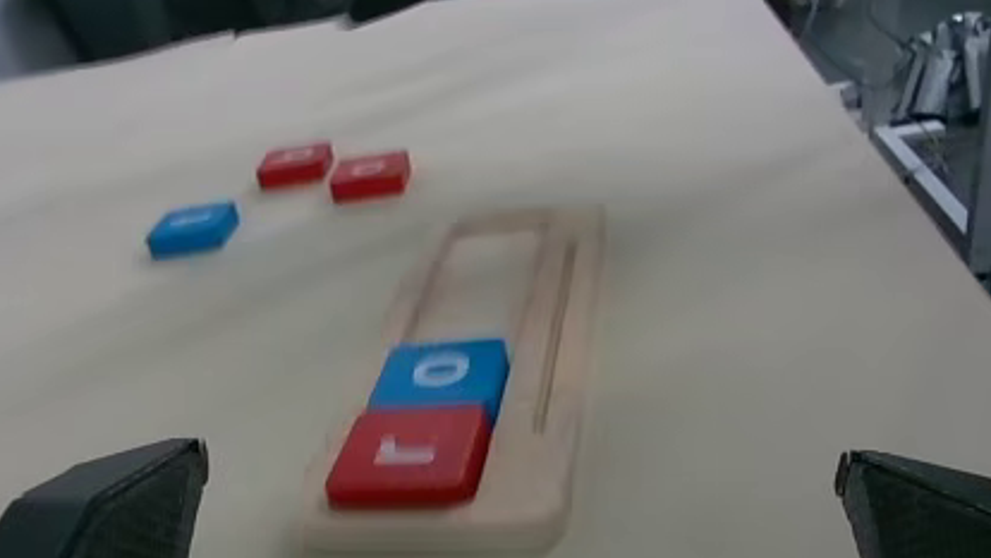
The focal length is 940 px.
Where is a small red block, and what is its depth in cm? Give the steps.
Position in the image: (405, 461)
Endpoints: (337, 461), (485, 454)
Span in the image = √((485 - 337)² + (461 - 454)²) = 148 px
Physical span ≈ 3.3 cm
Depth = focal length · physical span / span in the image = 940 · 3.3 / 148 = 21.0 cm
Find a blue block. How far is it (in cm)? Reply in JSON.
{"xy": [422, 372], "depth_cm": 23.6}
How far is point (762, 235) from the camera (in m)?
0.293
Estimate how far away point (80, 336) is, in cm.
32.4
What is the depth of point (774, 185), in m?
0.324
